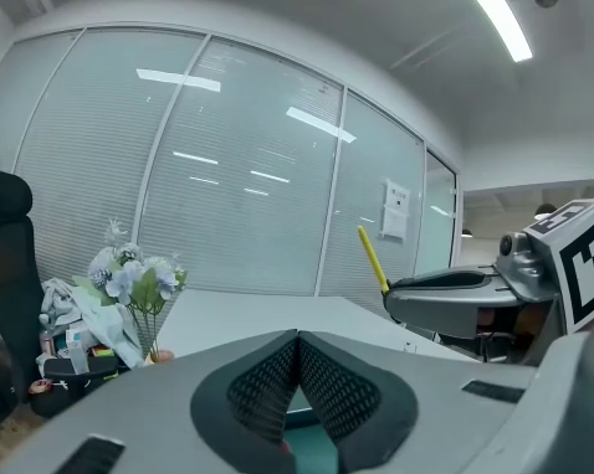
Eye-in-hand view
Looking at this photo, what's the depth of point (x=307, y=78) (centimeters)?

roughly 116.6 cm

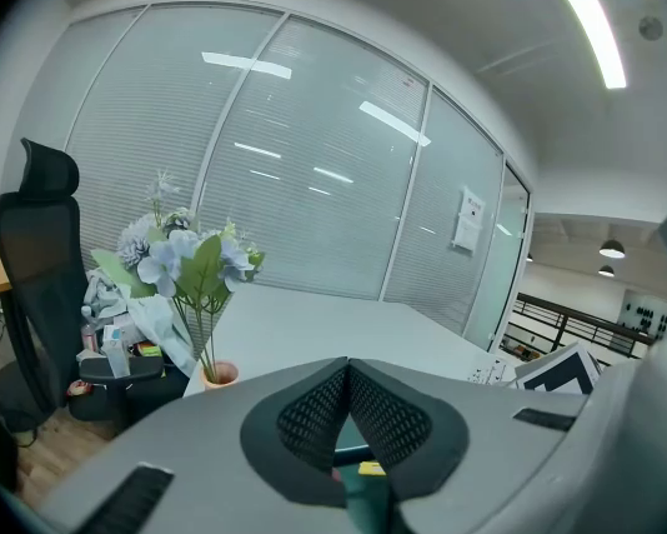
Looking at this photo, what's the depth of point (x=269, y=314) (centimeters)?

roughly 64.7 cm

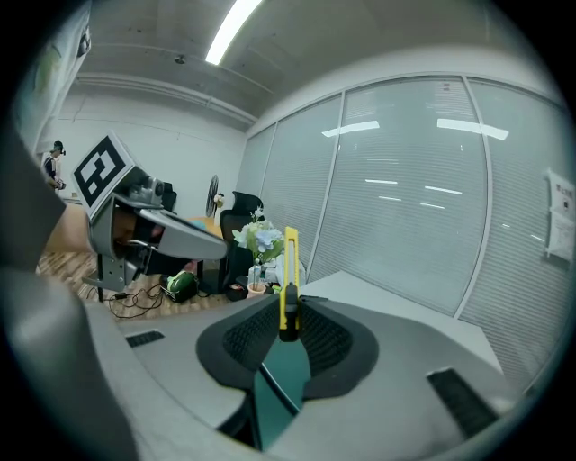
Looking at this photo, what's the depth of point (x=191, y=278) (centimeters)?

roughly 121.0 cm

